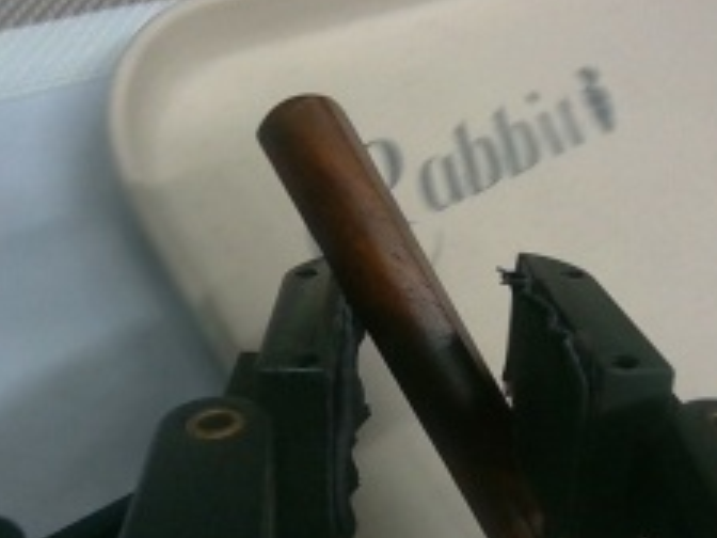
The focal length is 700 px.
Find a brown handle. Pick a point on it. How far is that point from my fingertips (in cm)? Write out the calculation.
Where the fingertips would meet: at (427, 338), depth ≈ 11.4 cm
Brown handle: at (315, 148), depth ≈ 8.9 cm
Ahead = object depth − fingertip depth = 8.9 − 11.4 = -2.5 cm
Right of the fingertips ≈ -1.6 cm
Down from the fingertips ≈ -2.6 cm
Distance = √(ahead² + right² + down²) = √((-2.5)² + (-1.6)² + (-2.6)²) = 3.9 cm
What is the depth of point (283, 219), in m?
0.136
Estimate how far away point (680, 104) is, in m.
0.197
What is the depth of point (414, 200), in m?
0.149
